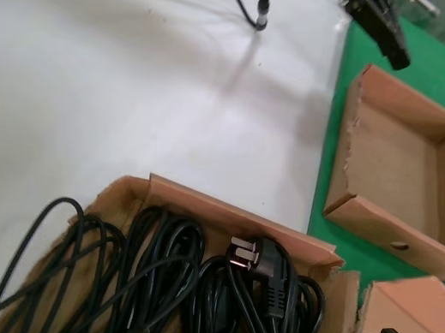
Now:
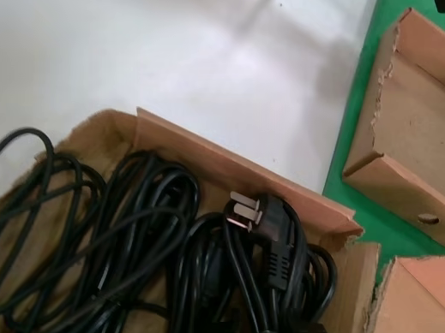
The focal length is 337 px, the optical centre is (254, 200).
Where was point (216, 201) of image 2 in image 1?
[218, 244]
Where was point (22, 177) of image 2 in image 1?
[59, 239]
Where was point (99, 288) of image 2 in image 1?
[128, 328]
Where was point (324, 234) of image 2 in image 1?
[311, 266]
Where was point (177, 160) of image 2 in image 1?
[183, 213]
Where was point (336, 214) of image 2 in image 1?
[320, 250]
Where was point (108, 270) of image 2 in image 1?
[134, 313]
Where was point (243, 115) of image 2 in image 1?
[234, 166]
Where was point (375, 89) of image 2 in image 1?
[345, 137]
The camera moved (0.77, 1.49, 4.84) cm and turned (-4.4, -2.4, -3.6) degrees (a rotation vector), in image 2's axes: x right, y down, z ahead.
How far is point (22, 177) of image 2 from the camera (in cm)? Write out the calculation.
Match in image 1: (59, 239)
Lens distortion: small
Without the rotation = (59, 239) rotated by (4.4, 2.4, 3.6) degrees = (77, 201)
Parallax in x = 77 - 22 = 55 px
Pixels from centre = 77 - 254 = -177 px
Depth = (focal length × move right - pixels from centre × move ahead) / parallax = (337 × 0.77 - (-177) × 4.84) / 55 = (259.49 - (-856.68)) / 55 = 1116.17 / 55 = 20.3 cm
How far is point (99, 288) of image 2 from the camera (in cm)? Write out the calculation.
Match in image 1: (128, 328)
Lens distortion: small
Without the rotation = (128, 328) rotated by (4.4, 2.4, 3.6) degrees = (140, 290)
Parallax in x = 140 - 99 = 41 px
Pixels from centre = 140 - 254 = -114 px
Depth = (focal length × move right - pixels from centre × move ahead) / parallax = (337 × 0.77 - (-114) × 4.84) / 41 = (259.49 - (-551.76)) / 41 = 811.25 / 41 = 19.8 cm
